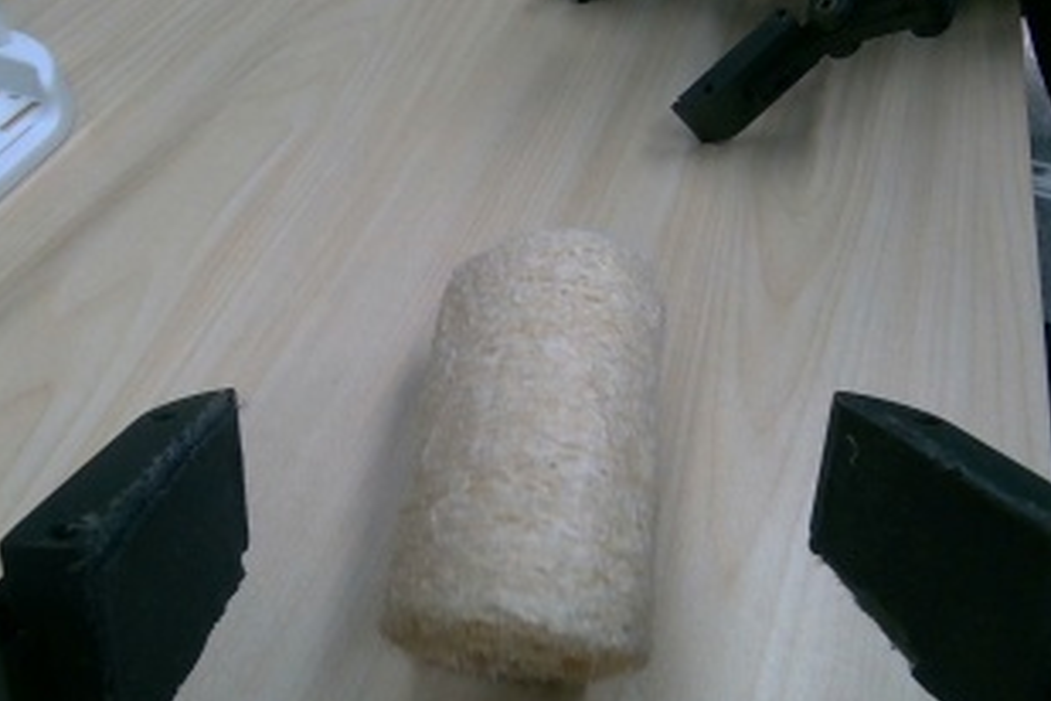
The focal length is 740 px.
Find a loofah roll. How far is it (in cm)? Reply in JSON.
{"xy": [518, 590], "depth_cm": 10.9}
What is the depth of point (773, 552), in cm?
16.3
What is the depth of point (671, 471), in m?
0.17
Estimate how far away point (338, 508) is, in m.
0.17
